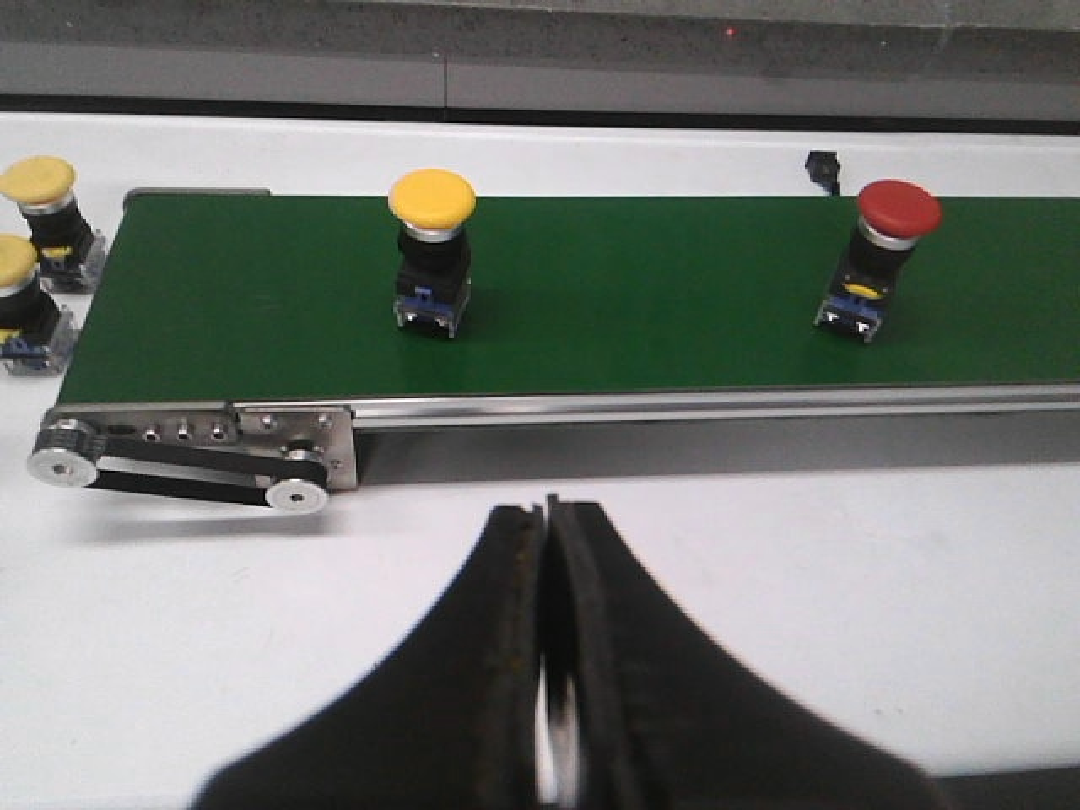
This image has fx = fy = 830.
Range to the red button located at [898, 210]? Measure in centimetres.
37.5 centimetres
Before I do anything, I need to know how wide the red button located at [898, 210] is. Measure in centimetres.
3.6 centimetres
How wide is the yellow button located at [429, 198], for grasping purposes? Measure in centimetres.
3.7 centimetres
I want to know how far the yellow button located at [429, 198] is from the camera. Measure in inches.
14.2 inches
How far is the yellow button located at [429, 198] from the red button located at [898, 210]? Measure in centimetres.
21.0 centimetres
